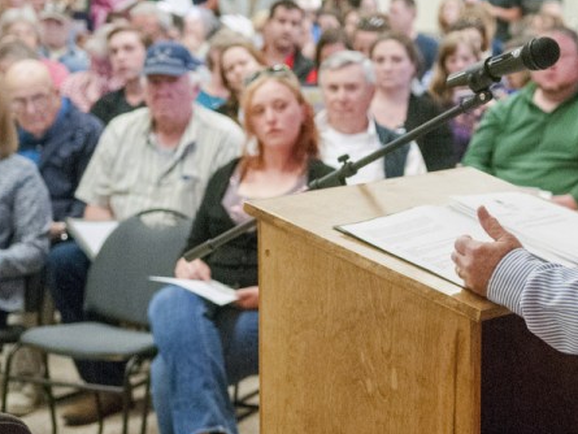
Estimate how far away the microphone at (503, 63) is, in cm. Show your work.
Edges: (446, 86), (559, 47)
Physical span across the view ≈ 19.0 cm
Span in pixels = sqrt((559 - 446)^2 + (86 - 47)^2) = 120 px
Focal length ≈ 1220 px
Distance from the camera = focal length * physical span / span in pixels = 1220 * 19.0 / 120 = 193.2 cm
